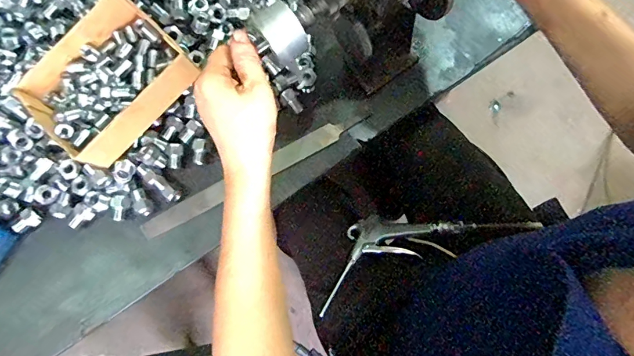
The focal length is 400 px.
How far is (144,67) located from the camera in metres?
0.434

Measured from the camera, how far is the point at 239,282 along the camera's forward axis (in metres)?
0.318

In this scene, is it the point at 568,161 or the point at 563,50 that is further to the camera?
the point at 568,161

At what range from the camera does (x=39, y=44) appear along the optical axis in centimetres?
49.9

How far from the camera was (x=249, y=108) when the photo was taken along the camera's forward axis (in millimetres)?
311

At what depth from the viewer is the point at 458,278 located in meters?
0.554

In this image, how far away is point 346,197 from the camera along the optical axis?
62.4 centimetres

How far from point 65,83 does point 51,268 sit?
0.693ft

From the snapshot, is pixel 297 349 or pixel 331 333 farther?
pixel 331 333

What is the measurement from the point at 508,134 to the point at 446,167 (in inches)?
26.33

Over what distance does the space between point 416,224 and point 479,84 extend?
71.2cm

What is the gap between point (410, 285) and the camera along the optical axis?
1.859 ft

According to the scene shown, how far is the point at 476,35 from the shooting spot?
522 millimetres

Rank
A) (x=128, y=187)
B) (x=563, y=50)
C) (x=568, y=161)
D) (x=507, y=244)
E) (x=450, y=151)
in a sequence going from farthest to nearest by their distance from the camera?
(x=568, y=161), (x=450, y=151), (x=507, y=244), (x=128, y=187), (x=563, y=50)

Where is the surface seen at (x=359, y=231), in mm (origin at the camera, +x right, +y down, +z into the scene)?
(65, 81, 611)

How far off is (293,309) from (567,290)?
661 millimetres

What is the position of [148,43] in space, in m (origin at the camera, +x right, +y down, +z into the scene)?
(-0.184, -0.147, 0.442)

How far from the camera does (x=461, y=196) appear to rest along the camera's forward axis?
582mm

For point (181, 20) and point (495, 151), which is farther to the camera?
point (495, 151)

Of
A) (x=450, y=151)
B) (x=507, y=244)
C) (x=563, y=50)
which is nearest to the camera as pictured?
(x=563, y=50)

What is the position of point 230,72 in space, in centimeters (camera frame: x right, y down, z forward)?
(-7.0, -8.5, 32.6)

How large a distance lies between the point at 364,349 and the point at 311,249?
0.520 ft

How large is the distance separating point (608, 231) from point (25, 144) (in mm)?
684
